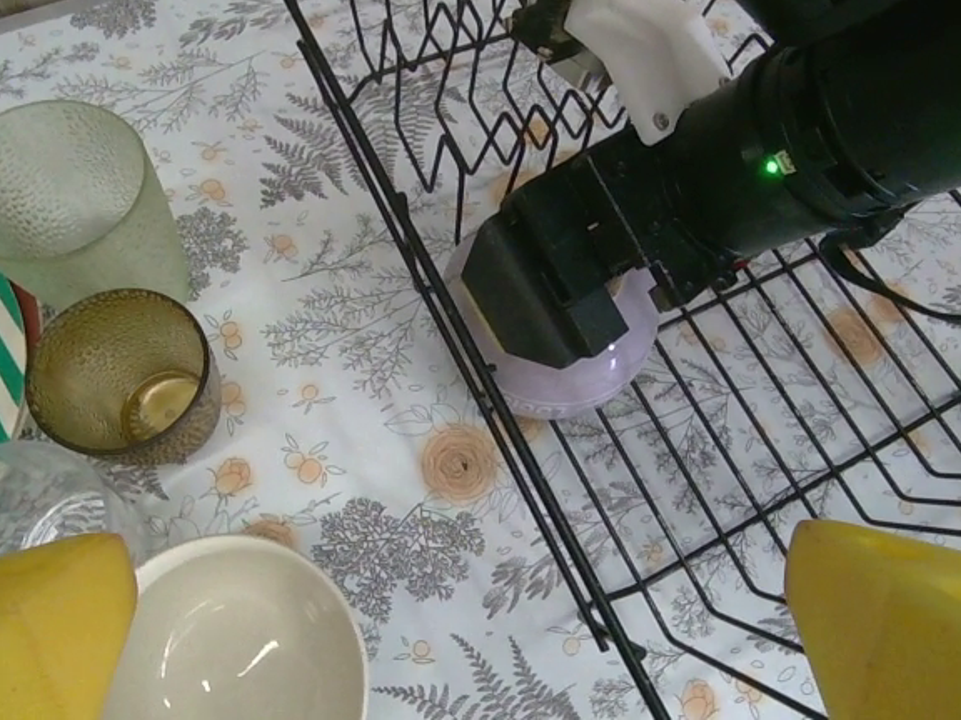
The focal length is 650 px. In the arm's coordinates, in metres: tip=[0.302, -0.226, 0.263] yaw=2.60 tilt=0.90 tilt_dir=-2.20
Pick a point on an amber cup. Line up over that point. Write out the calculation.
Amber cup: pixel (120, 379)
Where the gripper would land: (396, 610)
Offset right in the image ≈ -0.143 m
Offset up in the image ≈ 0.106 m
Image right, in the arm's axes = (cos(yaw), sin(yaw)) = (cos(2.60), sin(2.60)) = (-0.857, 0.516)
Image up, in the arm's axes = (-sin(yaw), cos(yaw)) = (-0.516, -0.857)
Move = offset right × image right + offset up × image up = -0.143 × (-0.857, 0.516) + 0.106 × (-0.516, -0.857) = (0.068, -0.165) m
Goal = tip + move = (0.302, -0.226) + (0.068, -0.165) = (0.370, -0.391) m
Length of the move = √(0.068² + (-0.165)²) = 0.178 m
Lined up to begin with (within 0.02 m)? 0.178 ≥ 0.02, so no
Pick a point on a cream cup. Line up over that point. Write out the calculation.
Cream cup: pixel (244, 635)
Where the gripper would land: (396, 610)
Offset right in the image ≈ -0.071 m
Offset up in the image ≈ -0.011 m
Image right, in the arm's axes = (cos(yaw), sin(yaw)) = (cos(2.60), sin(2.60)) = (-0.857, 0.516)
Image up, in the arm's axes = (-sin(yaw), cos(yaw)) = (-0.516, -0.857)
Move = offset right × image right + offset up × image up = -0.071 × (-0.857, 0.516) + (-0.011) × (-0.516, -0.857) = (0.067, -0.027) m
Goal = tip + move = (0.302, -0.226) + (0.067, -0.027) = (0.369, -0.253) m
Length of the move = √(0.067² + (-0.027)²) = 0.072 m
Lined up to begin with (within 0.02 m)? 0.072 ≥ 0.02, so no
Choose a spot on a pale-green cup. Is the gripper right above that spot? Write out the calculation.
Pale-green cup: pixel (54, 197)
Where the gripper would land: (396, 610)
Offset right in the image ≈ -0.169 m
Offset up in the image ≈ 0.177 m
Image right, in the arm's axes = (cos(yaw), sin(yaw)) = (cos(2.60), sin(2.60)) = (-0.857, 0.516)
Image up, in the arm's axes = (-sin(yaw), cos(yaw)) = (-0.516, -0.857)
Move = offset right × image right + offset up × image up = -0.169 × (-0.857, 0.516) + 0.177 × (-0.516, -0.857) = (0.054, -0.239) m
Goal = tip + move = (0.302, -0.226) + (0.054, -0.239) = (0.356, -0.465) m
Length of the move = √(0.054² + (-0.239)²) = 0.245 m
Lined up (within 0.02 m)? 0.245 ≥ 0.02, so no
